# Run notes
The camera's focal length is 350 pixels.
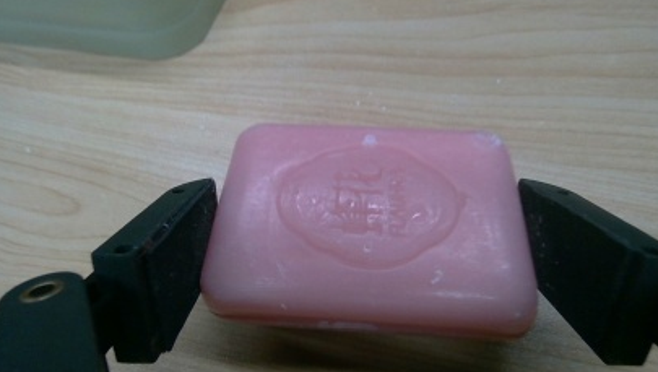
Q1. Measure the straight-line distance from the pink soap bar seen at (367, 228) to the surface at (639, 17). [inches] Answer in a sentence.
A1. The Euclidean distance from the pink soap bar seen at (367, 228) to the surface at (639, 17) measures 7.0 inches.

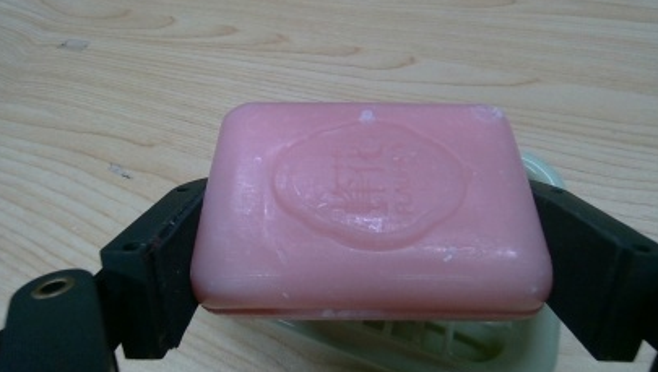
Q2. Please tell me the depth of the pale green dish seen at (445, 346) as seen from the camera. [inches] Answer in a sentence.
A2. Along the camera's viewing axis, the pale green dish seen at (445, 346) is 4.7 inches out.

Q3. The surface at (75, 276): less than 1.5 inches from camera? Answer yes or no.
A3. No

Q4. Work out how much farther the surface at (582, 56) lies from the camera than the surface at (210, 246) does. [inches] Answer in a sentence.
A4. The depth of the surface at (582, 56) minus the depth of the surface at (210, 246) comes out to 4.3 inches.

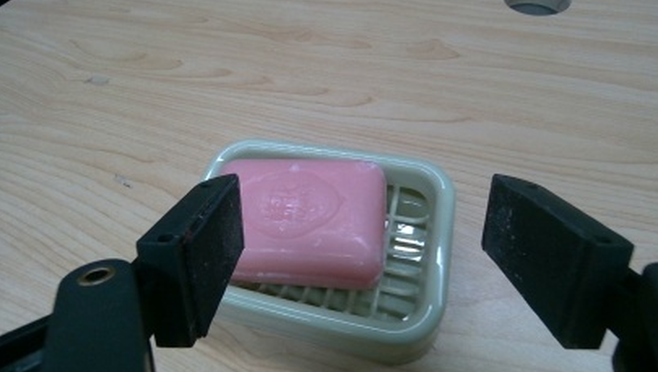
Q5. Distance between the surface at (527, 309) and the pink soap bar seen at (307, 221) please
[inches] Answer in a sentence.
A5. The pink soap bar seen at (307, 221) lies at a distance from the surface at (527, 309) of about 4.1 inches.

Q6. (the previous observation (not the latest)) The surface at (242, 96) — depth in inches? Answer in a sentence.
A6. The surface at (242, 96) lies at roughly 7.9 inches from the camera.

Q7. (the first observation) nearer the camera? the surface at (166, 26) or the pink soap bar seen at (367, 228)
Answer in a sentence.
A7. Between the surface at (166, 26) and the pink soap bar seen at (367, 228), the one closer to the camera is the pink soap bar seen at (367, 228).

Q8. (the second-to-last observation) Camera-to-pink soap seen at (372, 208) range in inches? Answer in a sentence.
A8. The depth of the pink soap seen at (372, 208) is 3.0 inches.

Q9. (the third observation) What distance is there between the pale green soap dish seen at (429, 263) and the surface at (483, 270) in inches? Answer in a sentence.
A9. The Euclidean distance from the pale green soap dish seen at (429, 263) to the surface at (483, 270) measures 1.7 inches.

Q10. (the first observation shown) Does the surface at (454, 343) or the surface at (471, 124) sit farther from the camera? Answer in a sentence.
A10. Of the surface at (454, 343) and the surface at (471, 124), the camera is farther from the surface at (471, 124).

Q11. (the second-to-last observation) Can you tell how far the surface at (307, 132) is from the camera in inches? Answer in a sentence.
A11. The surface at (307, 132) has a depth from the camera of 3.4 inches.

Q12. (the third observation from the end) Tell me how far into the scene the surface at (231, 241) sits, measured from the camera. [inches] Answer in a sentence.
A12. The camera sees the surface at (231, 241) at a depth of 3.1 inches.

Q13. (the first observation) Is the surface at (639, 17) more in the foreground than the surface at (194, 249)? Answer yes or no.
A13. No

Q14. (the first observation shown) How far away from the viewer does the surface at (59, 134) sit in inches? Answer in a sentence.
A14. Measured from the camera, the surface at (59, 134) is 5.4 inches away.

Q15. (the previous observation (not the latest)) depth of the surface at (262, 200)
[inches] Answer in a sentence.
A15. The surface at (262, 200) sits 3.1 inches from the camera.

